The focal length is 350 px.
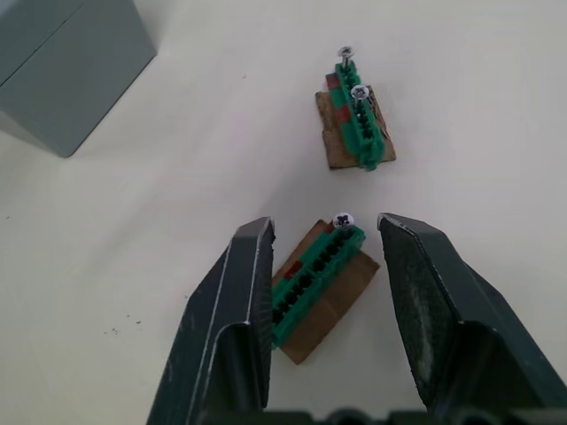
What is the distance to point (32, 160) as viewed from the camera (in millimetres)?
158

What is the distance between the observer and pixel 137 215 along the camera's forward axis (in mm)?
142

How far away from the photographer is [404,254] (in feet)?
0.27

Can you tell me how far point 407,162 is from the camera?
0.14 m

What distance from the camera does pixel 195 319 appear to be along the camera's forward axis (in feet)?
0.21

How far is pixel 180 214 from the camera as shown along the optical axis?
14.0 cm

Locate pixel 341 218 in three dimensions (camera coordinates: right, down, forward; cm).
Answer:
(2.0, 0.3, 11.7)

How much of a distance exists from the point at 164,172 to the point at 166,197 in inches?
0.51

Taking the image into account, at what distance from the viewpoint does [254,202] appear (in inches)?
5.49

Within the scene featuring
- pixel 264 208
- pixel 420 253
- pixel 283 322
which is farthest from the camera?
pixel 264 208

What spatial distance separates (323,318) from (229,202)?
6.0cm

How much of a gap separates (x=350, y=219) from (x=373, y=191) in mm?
25

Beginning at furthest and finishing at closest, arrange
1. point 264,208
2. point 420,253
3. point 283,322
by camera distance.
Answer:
point 264,208 → point 283,322 → point 420,253

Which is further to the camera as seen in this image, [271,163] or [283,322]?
[271,163]

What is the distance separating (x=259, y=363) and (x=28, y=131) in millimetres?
132

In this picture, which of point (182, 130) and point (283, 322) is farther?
point (182, 130)

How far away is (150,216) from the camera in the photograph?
14.1 cm

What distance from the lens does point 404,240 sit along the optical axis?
0.08 metres

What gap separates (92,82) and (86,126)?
0.065 ft

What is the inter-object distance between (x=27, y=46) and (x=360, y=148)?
12.2cm

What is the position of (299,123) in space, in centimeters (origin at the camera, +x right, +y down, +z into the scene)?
(0.7, -3.8, 15.4)

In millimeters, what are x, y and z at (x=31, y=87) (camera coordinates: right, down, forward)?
(-92, -45, 125)

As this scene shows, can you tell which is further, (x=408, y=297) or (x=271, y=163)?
(x=271, y=163)
